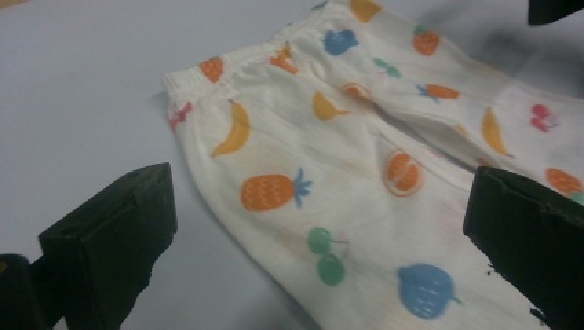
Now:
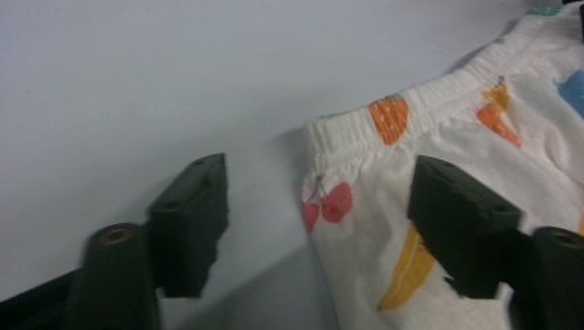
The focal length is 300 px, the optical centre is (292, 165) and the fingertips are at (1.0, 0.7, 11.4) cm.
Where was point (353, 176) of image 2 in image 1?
[195, 100]
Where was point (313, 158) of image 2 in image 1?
[168, 93]
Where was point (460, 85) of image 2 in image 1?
[259, 48]
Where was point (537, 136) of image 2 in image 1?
[305, 65]
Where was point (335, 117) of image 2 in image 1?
[177, 71]
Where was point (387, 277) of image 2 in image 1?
[218, 142]
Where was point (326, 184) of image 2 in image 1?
[179, 105]
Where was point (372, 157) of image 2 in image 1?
[205, 89]
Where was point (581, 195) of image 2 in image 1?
[336, 91]
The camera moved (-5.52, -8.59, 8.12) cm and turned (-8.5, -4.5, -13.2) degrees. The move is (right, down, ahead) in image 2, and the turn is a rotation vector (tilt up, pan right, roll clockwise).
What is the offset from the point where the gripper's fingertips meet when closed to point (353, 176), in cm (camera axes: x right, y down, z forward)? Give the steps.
Match in image 1: (195, 100)
Lens distortion: small
Without the rotation = (195, 100) rotated by (8.5, 4.5, 13.2) degrees = (239, 35)
Parallax in y = 35 - 176 = -141 px
Pixels from centre = 35 - 165 = -130 px
Depth = (focal length × move down - pixels from centre × move ahead) / parallax = (300 × (-8.59) - (-130) × 8.12) / (-141) = (-2577 - (-1055.6)) / (-141) = -1521.4 / (-141) = 10.8 cm
Right of the camera = (x - centre x) × depth / focal length = (353 - 292) × 10.8 / 300 = 2.2 cm
Down from the camera = (y - centre y) × depth / focal length = (176 - 165) × 10.8 / 300 = 0.4 cm
From the fingertips = (right, down, depth) - fingertips = (2.2, 0.4, 10.8) - (1.0, 0.7, 11.4) = (1.2, -0.3, -0.6) cm
Between the fingers? yes
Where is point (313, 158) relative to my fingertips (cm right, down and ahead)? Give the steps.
Match in image 1: (168, 93)
Lens distortion: small
Without the rotation = (168, 93) rotated by (8.5, 4.5, 13.2) degrees = (214, 22)
Parallax in y = 22 - 158 = -136 px
Pixels from centre = 22 - 165 = -143 px
Depth = (focal length × move down - pixels from centre × move ahead) / parallax = (300 × (-8.59) - (-143) × 8.12) / (-136) = (-2577 - (-1161.16)) / (-136) = -1415.84 / (-136) = 10.4 cm
Right of the camera = (x - centre x) × depth / focal length = (313 - 292) × 10.4 / 300 = 0.7 cm
Down from the camera = (y - centre y) × depth / focal length = (158 - 165) × 10.4 / 300 = -0.2 cm
From the fingertips = (right, down, depth) - fingertips = (0.7, -0.2, 10.4) - (1.0, 0.7, 11.4) = (-0.3, -0.9, -1.0) cm
Between the fingers? maybe
